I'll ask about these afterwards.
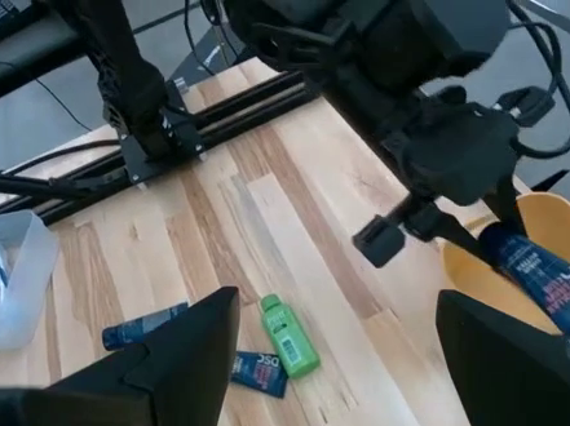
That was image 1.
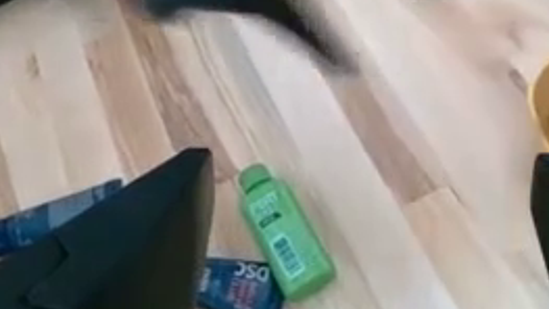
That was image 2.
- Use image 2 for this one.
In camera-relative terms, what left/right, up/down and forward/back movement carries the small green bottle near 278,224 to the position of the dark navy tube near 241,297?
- 2.5 cm to the left, 4.7 cm down, 1.0 cm back
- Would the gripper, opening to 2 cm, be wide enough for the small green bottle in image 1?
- no
